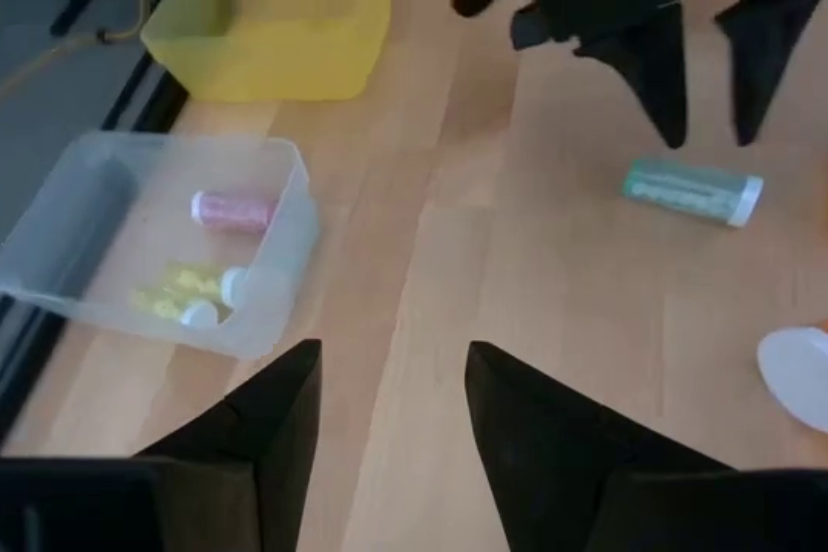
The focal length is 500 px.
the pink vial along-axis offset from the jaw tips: 25 cm
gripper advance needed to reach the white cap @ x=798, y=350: 9 cm
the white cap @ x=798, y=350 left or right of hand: Right
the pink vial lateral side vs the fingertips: Left
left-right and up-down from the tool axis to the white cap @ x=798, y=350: Right: 18 cm, then down: 4 cm
